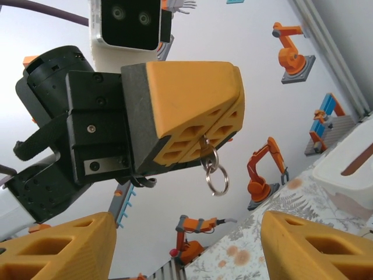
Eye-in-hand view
<question>How far forward must the end effector still travel before its fingertips come level with the key @ (204,151)?</question>
<answer>about 3.6 cm</answer>
<question>What planar move lines the claw up with the key @ (204,151), no forward motion?</question>
<answer>0.8 cm right, 1.3 cm up</answer>
